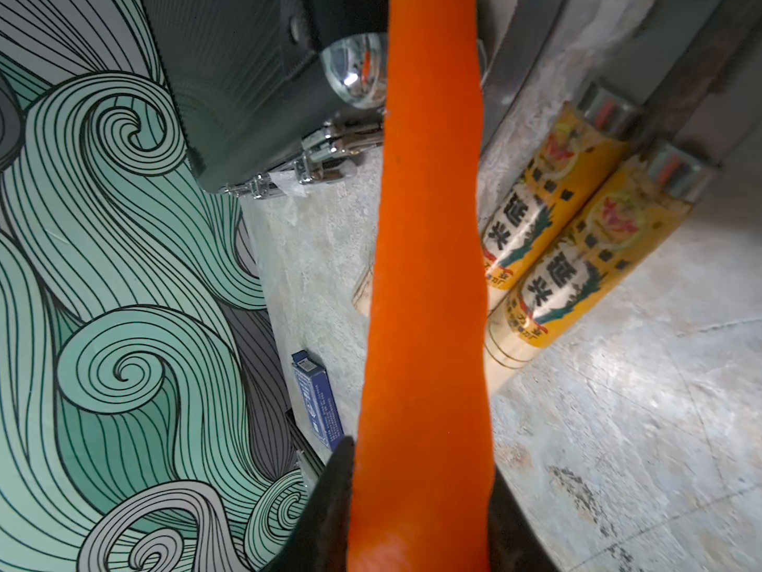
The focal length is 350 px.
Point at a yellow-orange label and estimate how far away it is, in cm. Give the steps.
Location: (575, 159)
Endpoints: (514, 184), (569, 220)
Apparent span = √((569 - 514)² + (220 - 184)²) = 66 px
Actual span ≈ 2.0 cm
Depth = focal length × actual span / apparent span = 350 × 2.0 / 66 = 10.6 cm
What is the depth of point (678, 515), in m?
0.12
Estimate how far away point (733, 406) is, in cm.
10.3
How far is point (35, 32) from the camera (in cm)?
39.4
